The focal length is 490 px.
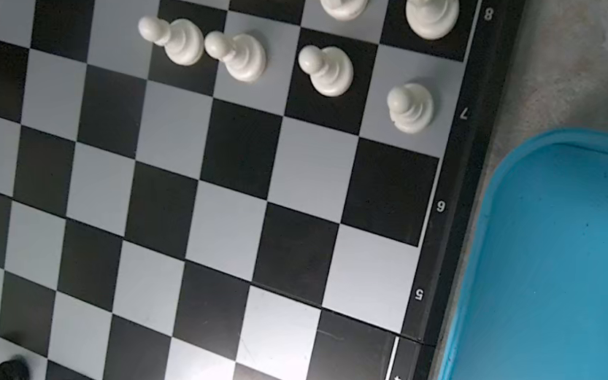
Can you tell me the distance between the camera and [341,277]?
0.189 metres

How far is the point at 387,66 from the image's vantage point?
7.14 inches

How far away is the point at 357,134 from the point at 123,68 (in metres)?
0.107

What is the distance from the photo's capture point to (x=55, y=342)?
24.9 cm

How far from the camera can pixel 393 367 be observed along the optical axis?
7.09 inches

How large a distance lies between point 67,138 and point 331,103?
12.5 centimetres

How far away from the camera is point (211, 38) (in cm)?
18.4

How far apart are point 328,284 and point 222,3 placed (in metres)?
0.111

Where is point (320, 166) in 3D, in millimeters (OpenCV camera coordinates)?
(8, -8, 193)

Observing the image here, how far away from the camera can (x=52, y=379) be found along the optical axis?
25.0 centimetres

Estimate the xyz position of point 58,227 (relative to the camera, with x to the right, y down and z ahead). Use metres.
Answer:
(-0.107, 0.018, 0.247)

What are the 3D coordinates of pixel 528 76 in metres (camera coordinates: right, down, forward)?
(0.083, -0.039, 0.175)

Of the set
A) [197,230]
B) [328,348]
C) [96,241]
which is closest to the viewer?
[328,348]

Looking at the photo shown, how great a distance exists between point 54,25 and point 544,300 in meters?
0.232

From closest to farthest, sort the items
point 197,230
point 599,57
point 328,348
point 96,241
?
point 599,57
point 328,348
point 197,230
point 96,241

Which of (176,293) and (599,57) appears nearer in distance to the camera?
(599,57)

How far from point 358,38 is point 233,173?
2.75 inches

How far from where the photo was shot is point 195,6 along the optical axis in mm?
215

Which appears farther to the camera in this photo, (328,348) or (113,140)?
(113,140)

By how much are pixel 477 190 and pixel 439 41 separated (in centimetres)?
5.2

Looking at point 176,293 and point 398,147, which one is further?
point 176,293

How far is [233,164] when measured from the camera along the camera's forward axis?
20.9 cm

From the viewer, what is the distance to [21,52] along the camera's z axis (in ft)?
0.834
